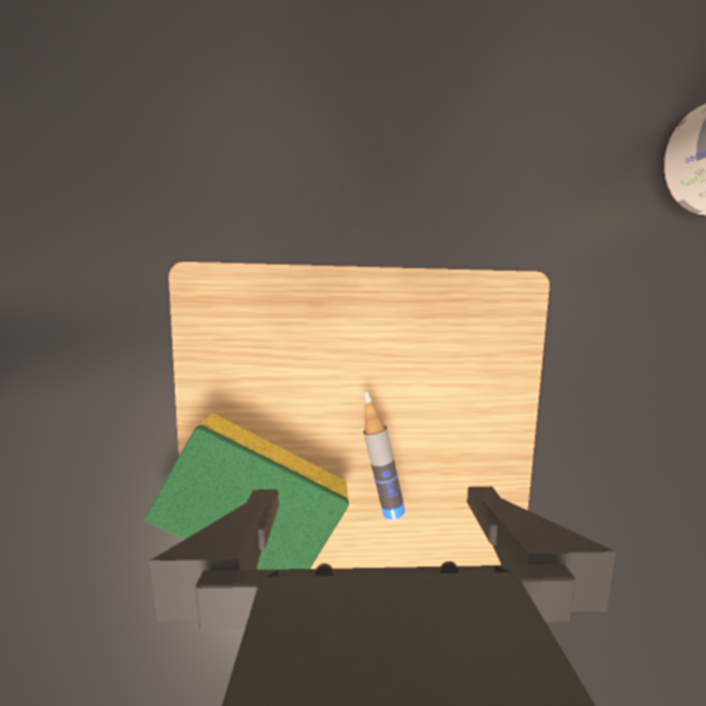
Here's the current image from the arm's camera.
The sponge seen at x=228, y=482 sits 9 inches from the camera.
In camera coordinates, the marker seen at x=382, y=463 has a depth of 9 inches.
The range from the camera to the point at x=83, y=192 is 9 inches.
The depth of the point at x=80, y=622 is 10 inches.
The point at x=595, y=246 appears at a camera distance of 10 inches.
From where the picture was taken, the point at x=600, y=138 is about 9 inches away.
The point at x=49, y=299 is at a depth of 9 inches.
